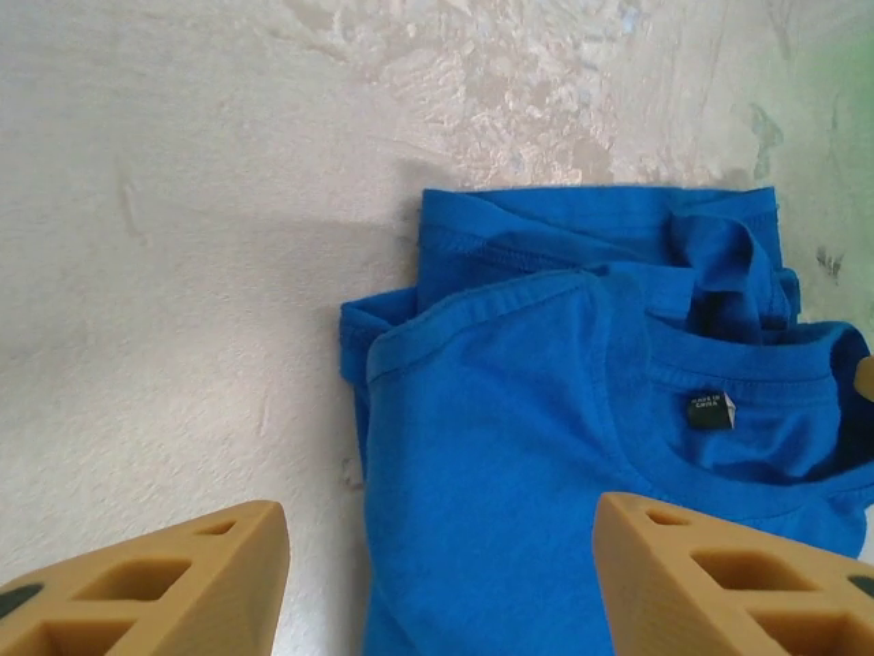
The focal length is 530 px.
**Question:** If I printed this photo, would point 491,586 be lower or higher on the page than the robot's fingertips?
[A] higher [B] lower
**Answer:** B

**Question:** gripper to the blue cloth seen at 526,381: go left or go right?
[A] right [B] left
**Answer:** A

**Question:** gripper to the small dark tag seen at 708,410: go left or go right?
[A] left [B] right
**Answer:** B

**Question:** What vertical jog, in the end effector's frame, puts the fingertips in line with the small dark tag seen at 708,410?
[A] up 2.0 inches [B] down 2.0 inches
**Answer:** B

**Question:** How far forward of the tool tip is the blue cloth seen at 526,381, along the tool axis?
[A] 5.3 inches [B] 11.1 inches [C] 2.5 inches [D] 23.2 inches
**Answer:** C

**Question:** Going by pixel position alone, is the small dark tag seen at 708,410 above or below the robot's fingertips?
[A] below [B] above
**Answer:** B

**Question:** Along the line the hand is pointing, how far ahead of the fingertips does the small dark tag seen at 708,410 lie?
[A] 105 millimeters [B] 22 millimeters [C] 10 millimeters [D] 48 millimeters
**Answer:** A

